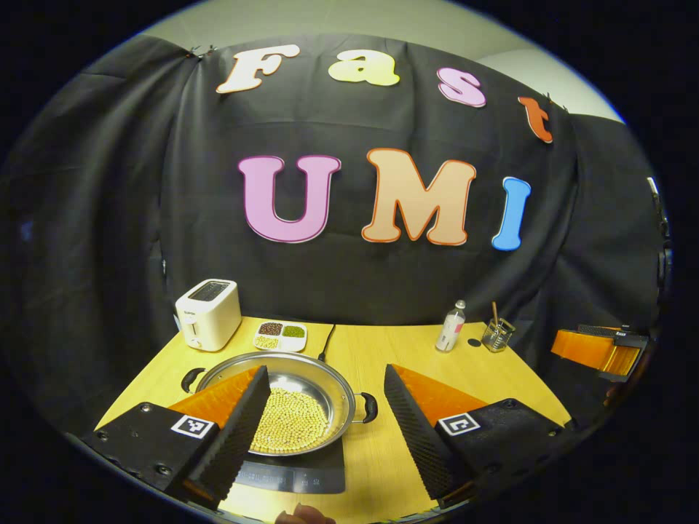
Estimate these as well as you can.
Q1. Pixel (x=285, y=310) or the bottle, farther from camera? (Use 'missing' if it's out of view.)
A1. Pixel (x=285, y=310)

Q2. Camera distance of pixel (x=315, y=245)? Roughly is fine. Write numbers in words.
A2. Six hundred eighty-one millimetres

Q3. distance from camera to the pot? Roughly is fine. Write numbers in words. (Use 'missing' if it's out of view.)
A3. Three hundred sixty-two millimetres

Q4. Find a divided dish and give the pixel. (Use 'missing' if it's out of view.)
A4. (x=281, y=336)

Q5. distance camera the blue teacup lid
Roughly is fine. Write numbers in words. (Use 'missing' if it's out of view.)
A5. missing

